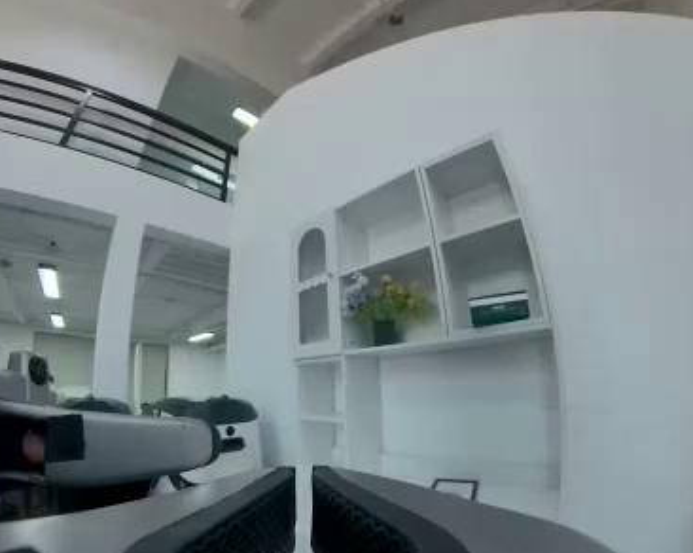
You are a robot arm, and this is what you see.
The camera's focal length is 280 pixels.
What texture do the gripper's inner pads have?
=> A bumpy, grid-like texture
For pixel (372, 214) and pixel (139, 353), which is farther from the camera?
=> Pixel (139, 353).
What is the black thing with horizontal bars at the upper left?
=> It is a metal railing along an upper level.
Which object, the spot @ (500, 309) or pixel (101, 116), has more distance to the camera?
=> Pixel (101, 116).
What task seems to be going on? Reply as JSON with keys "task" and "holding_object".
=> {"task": "unclear; the gripper is facing a white shelf unit", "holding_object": false}
